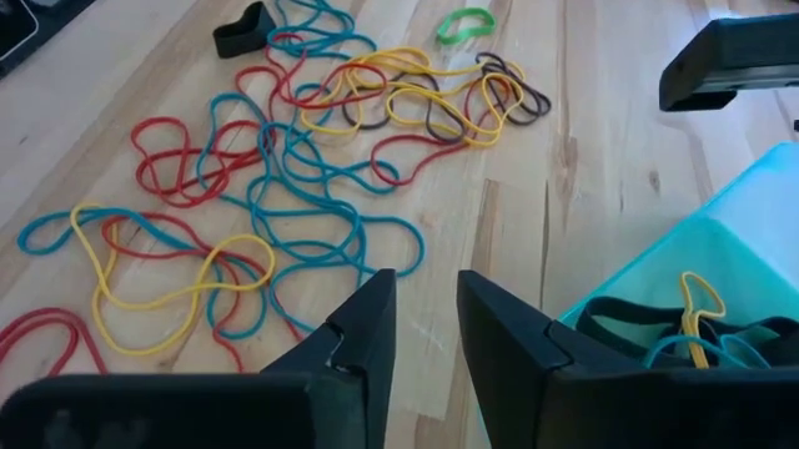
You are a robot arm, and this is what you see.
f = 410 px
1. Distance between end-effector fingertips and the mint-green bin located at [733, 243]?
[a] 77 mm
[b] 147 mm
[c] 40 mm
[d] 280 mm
d
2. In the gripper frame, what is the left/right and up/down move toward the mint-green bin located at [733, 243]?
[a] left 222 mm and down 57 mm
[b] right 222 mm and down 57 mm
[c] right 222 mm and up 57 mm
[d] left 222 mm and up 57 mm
b
